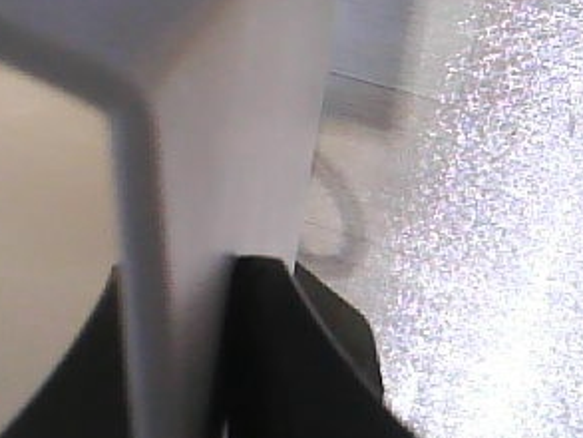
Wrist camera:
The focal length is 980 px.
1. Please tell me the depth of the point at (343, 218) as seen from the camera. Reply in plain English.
Along the camera's viewing axis, the point at (343, 218) is 796 mm out.
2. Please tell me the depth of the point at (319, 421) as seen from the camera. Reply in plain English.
Along the camera's viewing axis, the point at (319, 421) is 85 mm out.
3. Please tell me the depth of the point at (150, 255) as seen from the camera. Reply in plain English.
Along the camera's viewing axis, the point at (150, 255) is 86 mm out.
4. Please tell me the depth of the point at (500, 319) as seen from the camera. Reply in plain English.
Along the camera's viewing axis, the point at (500, 319) is 786 mm out.
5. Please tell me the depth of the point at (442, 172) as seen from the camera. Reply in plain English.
Along the camera's viewing axis, the point at (442, 172) is 770 mm out.
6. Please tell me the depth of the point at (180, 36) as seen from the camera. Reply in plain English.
Along the camera's viewing axis, the point at (180, 36) is 83 mm out.
